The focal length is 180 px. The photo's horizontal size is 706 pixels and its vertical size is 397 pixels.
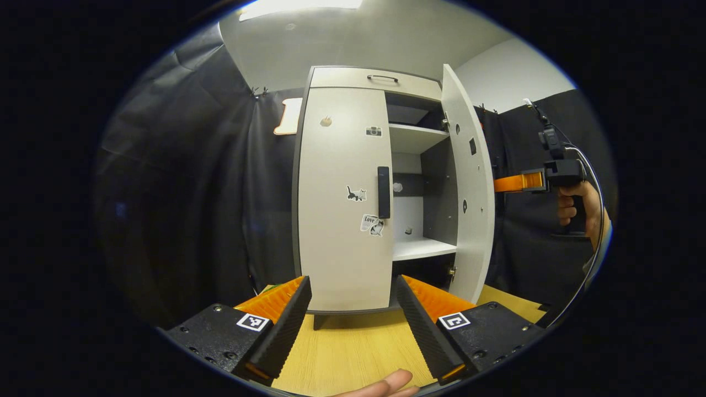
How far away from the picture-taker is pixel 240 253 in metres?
0.717

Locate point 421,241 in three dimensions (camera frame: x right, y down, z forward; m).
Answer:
(0.274, 0.180, 0.648)

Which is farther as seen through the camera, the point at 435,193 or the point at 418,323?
the point at 435,193

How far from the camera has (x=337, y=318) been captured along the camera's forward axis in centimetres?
52.5

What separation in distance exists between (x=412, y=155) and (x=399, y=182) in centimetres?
16.5

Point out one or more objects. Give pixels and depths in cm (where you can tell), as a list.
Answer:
- pale shoe cabinet (374, 83): 46.9 cm
- wooden tabletop (353, 352)

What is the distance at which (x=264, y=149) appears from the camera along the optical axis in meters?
0.786

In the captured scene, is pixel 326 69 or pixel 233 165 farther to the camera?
pixel 233 165

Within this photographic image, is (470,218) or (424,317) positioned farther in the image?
(470,218)

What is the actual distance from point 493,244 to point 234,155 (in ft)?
5.158

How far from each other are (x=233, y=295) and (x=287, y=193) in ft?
2.087

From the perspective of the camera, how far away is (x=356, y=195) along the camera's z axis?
43.4 centimetres

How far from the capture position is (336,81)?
455mm

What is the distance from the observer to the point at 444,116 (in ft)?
1.620

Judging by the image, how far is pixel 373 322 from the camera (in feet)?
1.624

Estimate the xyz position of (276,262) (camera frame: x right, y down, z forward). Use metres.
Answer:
(-0.387, 0.357, 0.794)

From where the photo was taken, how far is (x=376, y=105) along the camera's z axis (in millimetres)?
458

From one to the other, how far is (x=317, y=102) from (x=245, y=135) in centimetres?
57.9
